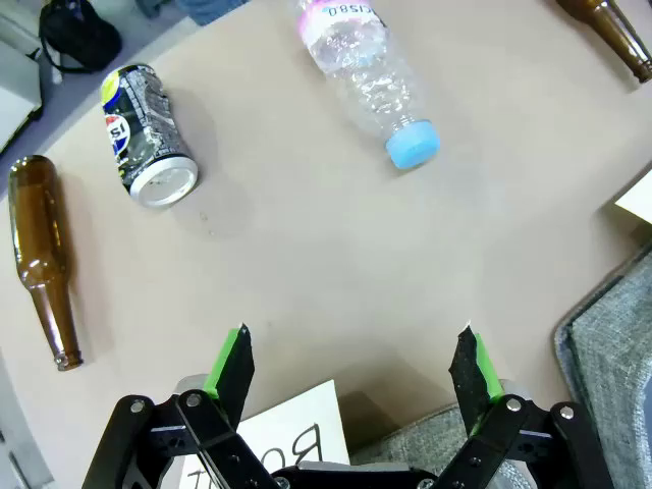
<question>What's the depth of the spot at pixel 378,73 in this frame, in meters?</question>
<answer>0.219 m</answer>
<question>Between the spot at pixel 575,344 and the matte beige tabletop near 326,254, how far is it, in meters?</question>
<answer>0.176 m</answer>
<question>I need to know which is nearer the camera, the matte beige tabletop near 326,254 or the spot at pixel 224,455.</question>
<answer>the spot at pixel 224,455</answer>
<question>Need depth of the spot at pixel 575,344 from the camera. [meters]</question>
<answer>0.192 m</answer>
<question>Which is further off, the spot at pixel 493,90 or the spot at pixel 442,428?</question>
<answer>the spot at pixel 493,90</answer>
